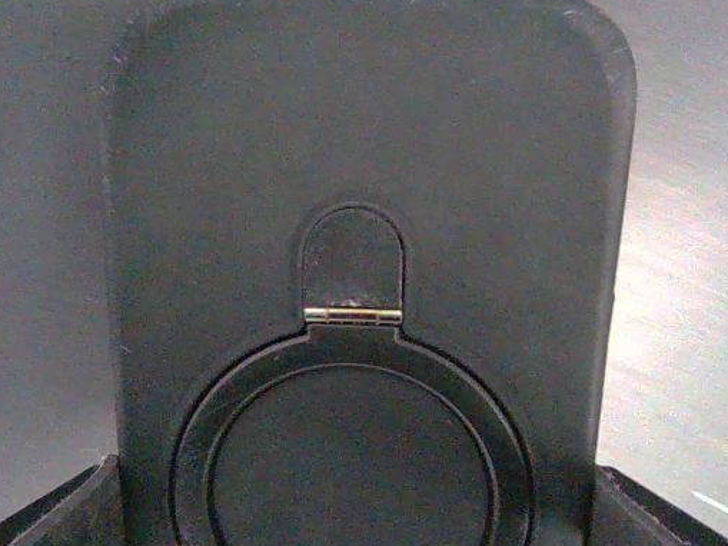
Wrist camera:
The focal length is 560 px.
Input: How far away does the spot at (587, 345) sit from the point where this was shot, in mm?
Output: It's about 84 mm away.
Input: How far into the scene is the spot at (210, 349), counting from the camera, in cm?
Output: The spot at (210, 349) sits about 8 cm away.
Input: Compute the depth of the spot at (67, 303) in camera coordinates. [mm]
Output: Roughly 112 mm.
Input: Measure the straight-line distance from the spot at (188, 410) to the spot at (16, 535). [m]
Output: ~0.03 m
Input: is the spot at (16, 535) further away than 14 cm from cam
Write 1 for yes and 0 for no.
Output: 0
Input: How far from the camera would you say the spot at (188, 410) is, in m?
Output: That's 0.08 m.
